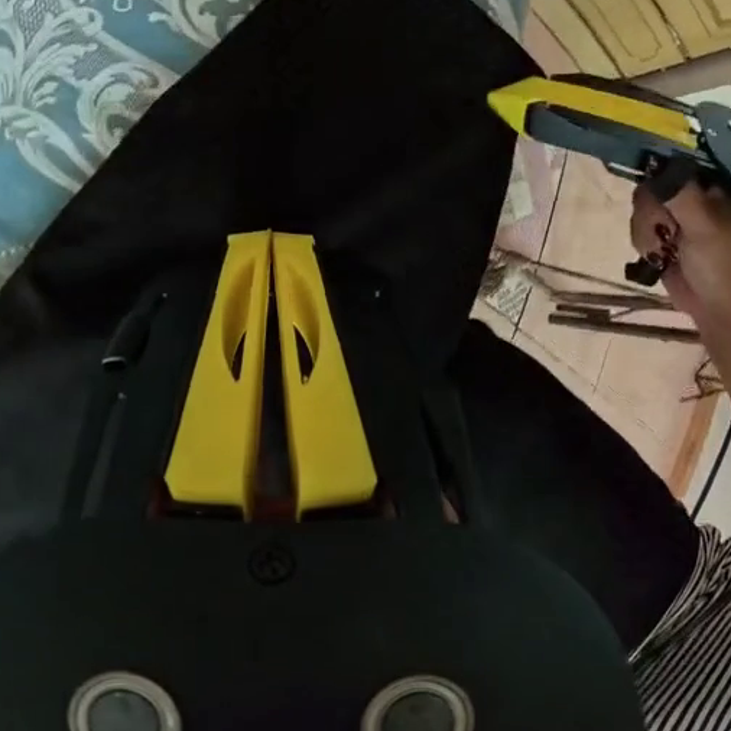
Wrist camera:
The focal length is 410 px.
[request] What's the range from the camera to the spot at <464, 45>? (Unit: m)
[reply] Its depth is about 0.268 metres.
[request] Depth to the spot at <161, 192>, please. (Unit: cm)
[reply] It's roughly 19.0 centimetres from the lens.
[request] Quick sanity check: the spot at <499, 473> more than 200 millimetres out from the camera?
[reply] yes
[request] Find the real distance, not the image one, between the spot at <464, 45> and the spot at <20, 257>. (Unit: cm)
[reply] Just about 37.1 centimetres.
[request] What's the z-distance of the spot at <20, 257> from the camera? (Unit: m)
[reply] Maybe 0.173 metres.
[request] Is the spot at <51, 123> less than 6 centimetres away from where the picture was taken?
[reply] no
